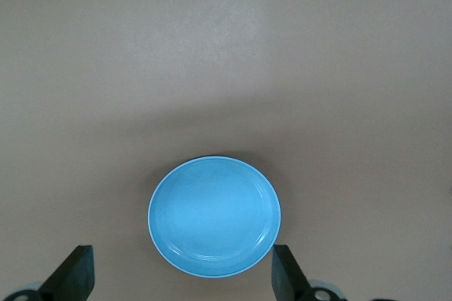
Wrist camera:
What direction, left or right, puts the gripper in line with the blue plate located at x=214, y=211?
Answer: right
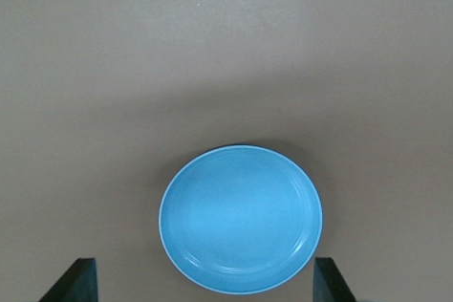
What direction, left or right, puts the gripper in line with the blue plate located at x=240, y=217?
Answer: right
